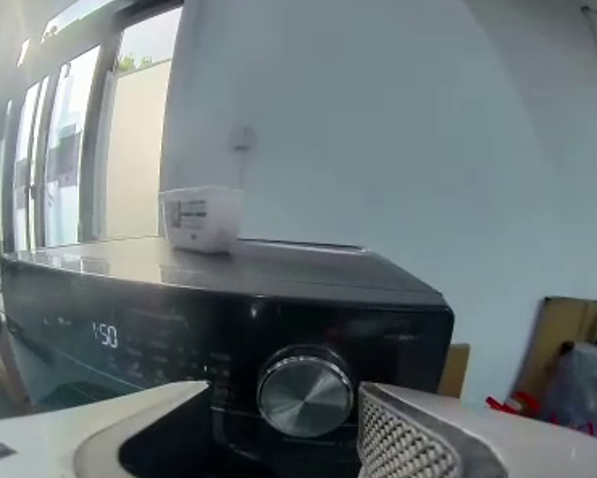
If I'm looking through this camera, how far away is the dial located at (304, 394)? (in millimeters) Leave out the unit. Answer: 136
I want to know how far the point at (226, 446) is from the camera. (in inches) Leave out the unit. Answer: 6.1
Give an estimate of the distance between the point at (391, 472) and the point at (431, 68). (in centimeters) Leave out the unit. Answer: 117.0
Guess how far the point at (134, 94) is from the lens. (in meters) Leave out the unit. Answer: 1.375
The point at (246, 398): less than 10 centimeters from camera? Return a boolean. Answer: false
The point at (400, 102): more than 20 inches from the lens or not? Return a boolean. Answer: true
